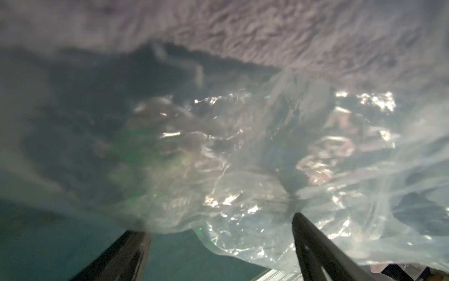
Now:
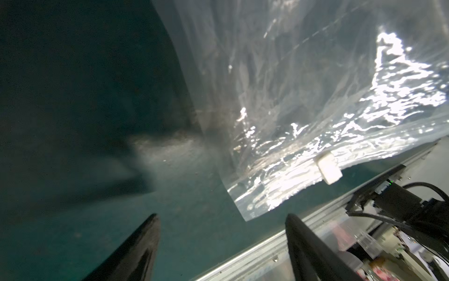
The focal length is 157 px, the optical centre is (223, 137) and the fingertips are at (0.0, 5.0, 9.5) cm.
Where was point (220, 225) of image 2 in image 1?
[204, 266]
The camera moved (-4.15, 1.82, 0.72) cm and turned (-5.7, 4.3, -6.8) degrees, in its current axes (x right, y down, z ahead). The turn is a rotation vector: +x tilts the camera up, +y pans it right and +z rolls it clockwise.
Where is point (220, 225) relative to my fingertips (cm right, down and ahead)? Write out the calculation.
In image 1: (204, 266)
Lens distortion: small
Corrected for the turn = (204, 266) rotated by (5.7, -4.3, 6.8) degrees = (180, 240)
Parallax in x = 180 - 220 = -40 px
Pixels from centre = 180 - 223 = -43 px
Depth = (focal length * move right - pixels from centre * move ahead) / parallax = (157 * (-4.15) - (-43) * 0.72) / (-40) = (-651.55 - (-30.96)) / (-40) = -620.59 / (-40) = 15.5 cm
Right of the camera: about -0.2 cm
Down from the camera: about 8.1 cm
Offset = (right, down, depth) - fingertips = (-0.2, 8.1, 15.5) - (0.0, 5.0, 9.5) = (-0.2, 3.1, 6.0) cm
Would the fingertips close on that exact spot? no
